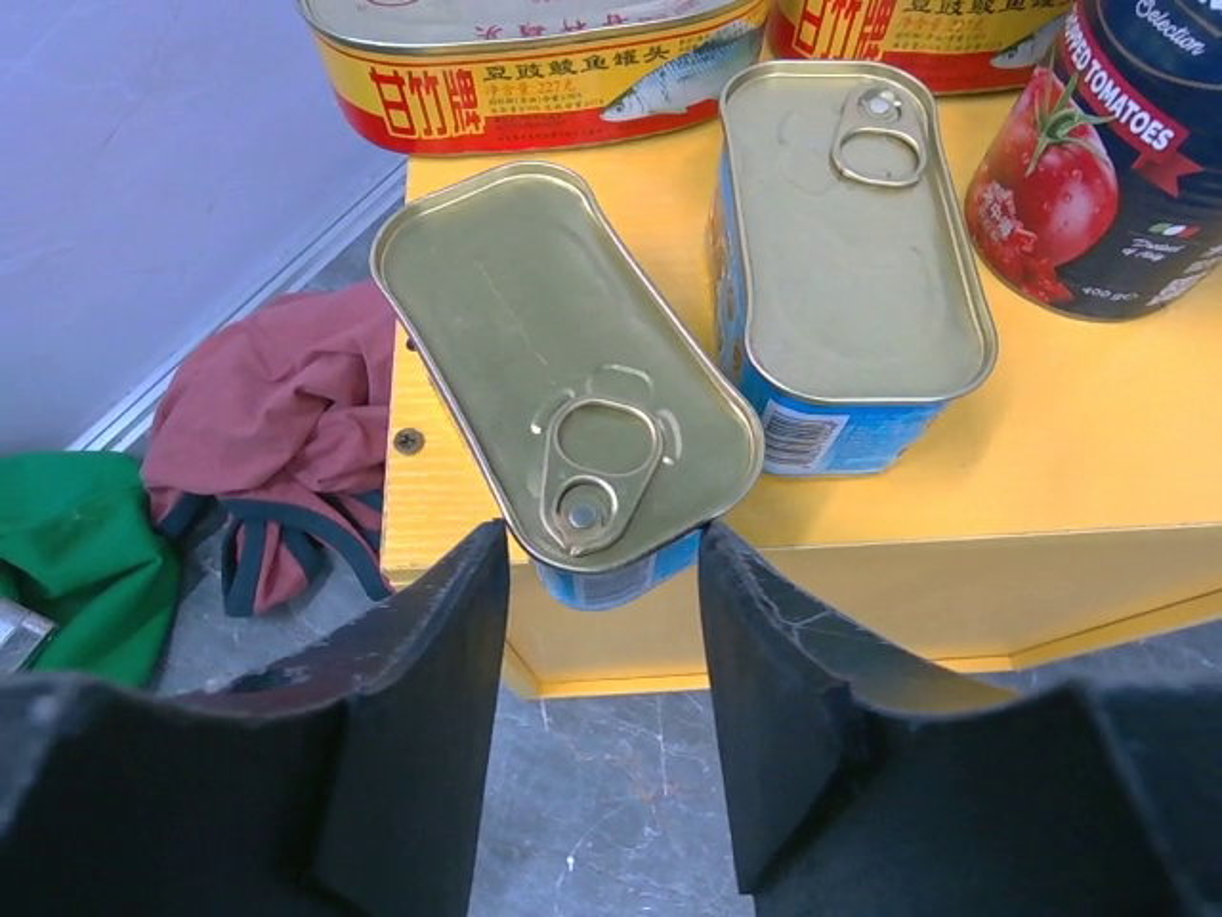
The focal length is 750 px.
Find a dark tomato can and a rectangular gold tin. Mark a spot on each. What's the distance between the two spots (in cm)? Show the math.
Dark tomato can: pixel (1117, 172), depth ~ 17.9 cm
Rectangular gold tin: pixel (860, 249), depth ~ 17.4 cm
Difference in the image plane ~ 6.8 cm
Depth difference = 17.9 - 17.4 = 0.5 cm
Distance = sqrt(difference in the image plane**2 + depth difference**2) = sqrt(6.8**2 + 0.5**2) = 6.8 cm
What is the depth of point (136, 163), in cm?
55.2
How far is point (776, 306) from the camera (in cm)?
16.7
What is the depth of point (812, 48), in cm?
24.6
